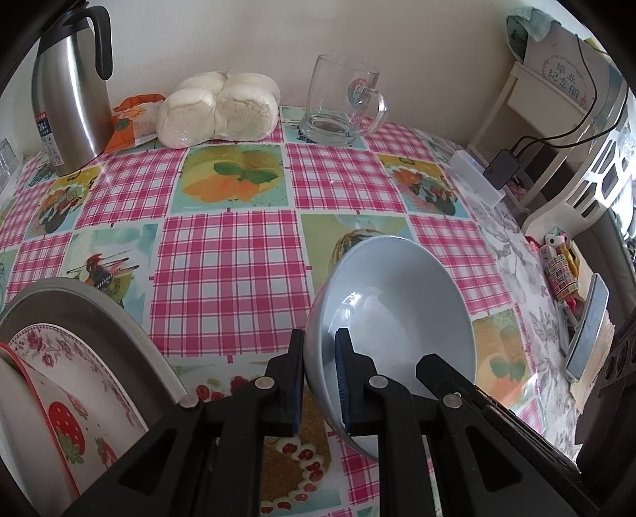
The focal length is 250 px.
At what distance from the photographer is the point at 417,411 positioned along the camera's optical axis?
0.219ft

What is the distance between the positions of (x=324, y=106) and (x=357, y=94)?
47 mm

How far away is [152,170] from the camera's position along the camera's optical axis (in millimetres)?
209

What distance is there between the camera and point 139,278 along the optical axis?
15.5cm

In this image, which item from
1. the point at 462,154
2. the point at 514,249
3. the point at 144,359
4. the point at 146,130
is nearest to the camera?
the point at 144,359

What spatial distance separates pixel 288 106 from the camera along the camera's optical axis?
13.10 inches

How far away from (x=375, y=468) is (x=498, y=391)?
0.474 feet

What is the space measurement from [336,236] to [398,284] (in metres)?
0.08

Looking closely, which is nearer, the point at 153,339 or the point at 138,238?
the point at 153,339

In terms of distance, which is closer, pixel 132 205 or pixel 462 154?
pixel 132 205

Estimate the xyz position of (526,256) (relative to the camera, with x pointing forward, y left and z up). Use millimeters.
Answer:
(287, -339, 27)

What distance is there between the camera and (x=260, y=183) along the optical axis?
0.23 meters

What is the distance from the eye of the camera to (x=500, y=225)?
306mm

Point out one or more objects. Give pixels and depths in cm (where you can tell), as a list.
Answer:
- checked counter (231,263): 17.9 cm
- metal basin (80,306)
- strawberry-print dish (60,422)
- pale blue bowl (392,314): 15.0 cm
- floral plate (92,370)

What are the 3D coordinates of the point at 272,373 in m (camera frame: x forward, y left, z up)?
(0.085, 0.016, -0.037)

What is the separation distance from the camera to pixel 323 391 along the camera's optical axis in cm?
8.3

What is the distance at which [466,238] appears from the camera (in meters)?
0.26

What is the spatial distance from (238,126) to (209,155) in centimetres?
4.8
